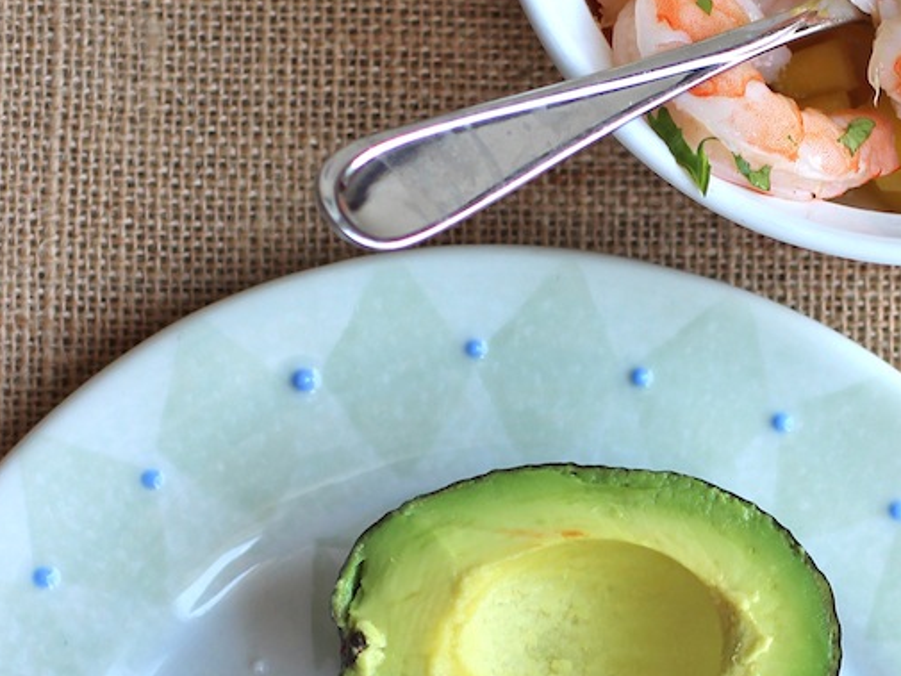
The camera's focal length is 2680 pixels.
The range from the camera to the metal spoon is 0.493 m.
